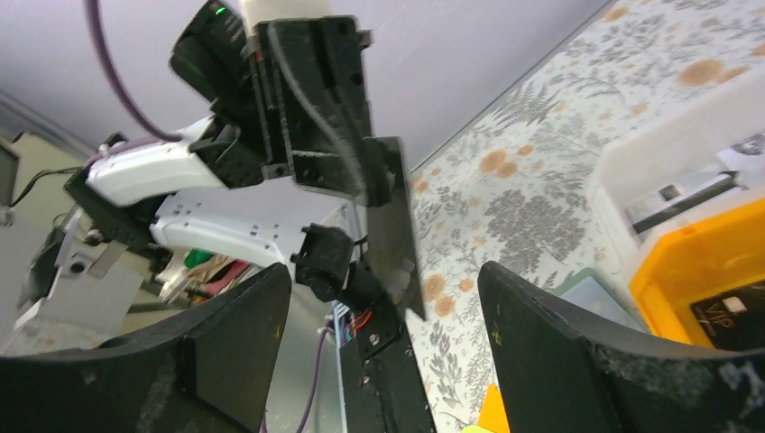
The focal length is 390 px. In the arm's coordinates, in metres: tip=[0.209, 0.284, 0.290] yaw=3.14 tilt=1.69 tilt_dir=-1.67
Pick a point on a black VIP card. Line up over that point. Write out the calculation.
Black VIP card: pixel (729, 313)
Going straight down, the gripper lands: below the image
Offset right in the image ≈ 0.107 m
Offset up in the image ≈ 0.073 m
Image right, in the arm's axes = (cos(yaw), sin(yaw)) = (cos(3.14), sin(3.14)) = (-1.000, 0.002)
Image up, in the arm's axes = (-sin(yaw), cos(yaw)) = (-0.002, -1.000)
Move = offset right × image right + offset up × image up = 0.107 × (-1.000, 0.002) + 0.073 × (-0.002, -1.000) = (-0.107, -0.073) m
New position = tip + move = (0.209, 0.284) + (-0.107, -0.073) = (0.102, 0.211) m
Distance to move = √((-0.107)² + (-0.073)²) = 0.130 m
Lined up to begin with (within 0.02 m)? 0.130 ≥ 0.02, so no
